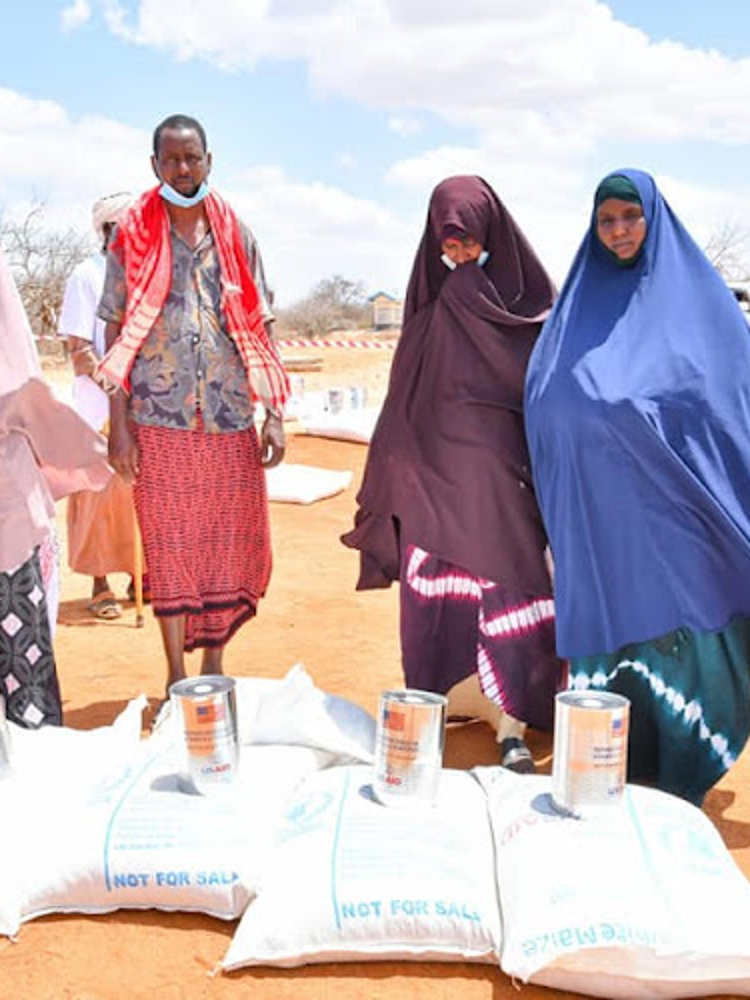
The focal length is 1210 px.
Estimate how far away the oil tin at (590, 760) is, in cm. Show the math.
Endpoints: (587, 689), (582, 816)
Actual size ≈ 28.8 cm
Apparent size = √((587 - 582)² + (816 - 689)²) = 127 px
Depth = focal length × actual size / apparent size = 1210 × 28.8 / 127 = 274.4 cm
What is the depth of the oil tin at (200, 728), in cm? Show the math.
Endpoints: (198, 676), (224, 789)
Actual size ≈ 28.8 cm
Apparent size = √((224 - 198)² + (789 - 676)²) = 116 px
Depth = focal length × actual size / apparent size = 1210 × 28.8 / 116 = 300.4 cm
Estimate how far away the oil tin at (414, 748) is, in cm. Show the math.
Endpoints: (412, 689), (406, 806)
Actual size ≈ 28.2 cm
Apparent size = √((412 - 406)² + (806 - 689)²) = 117 px
Depth = focal length × actual size / apparent size = 1210 × 28.2 / 117 = 291.6 cm
